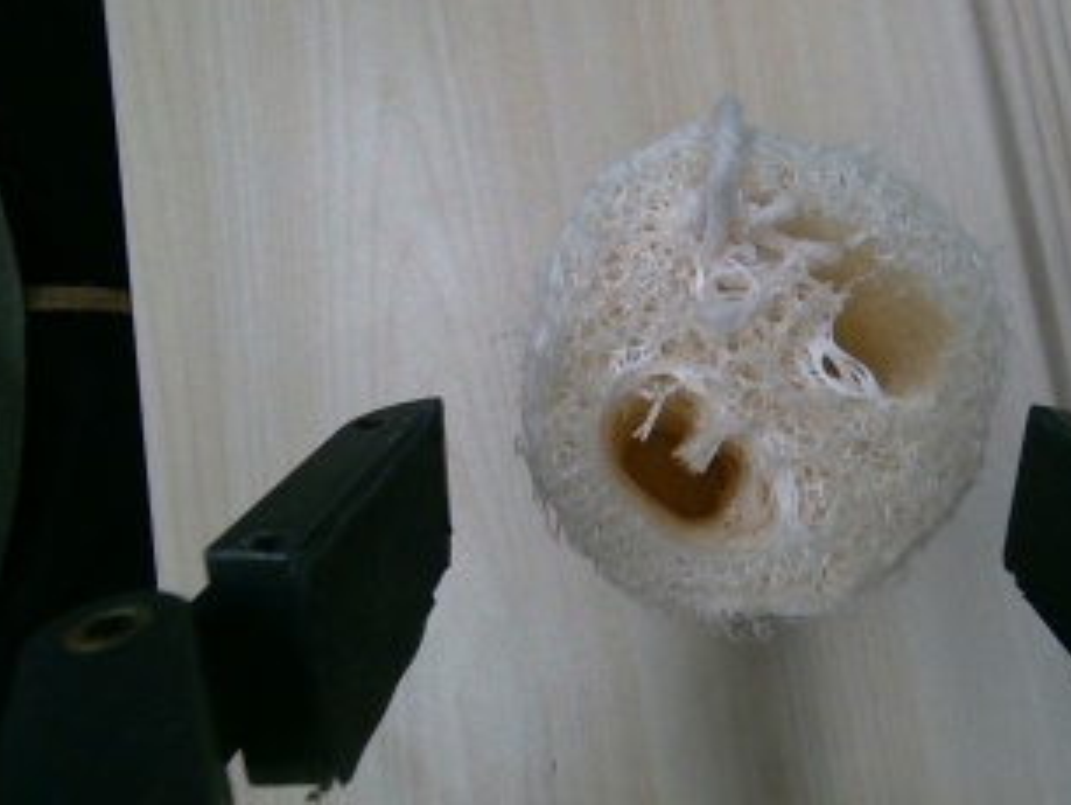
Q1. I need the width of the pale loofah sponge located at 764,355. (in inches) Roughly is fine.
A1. Close to 2 in.

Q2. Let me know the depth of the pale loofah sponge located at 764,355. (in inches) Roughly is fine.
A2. About 4 in.

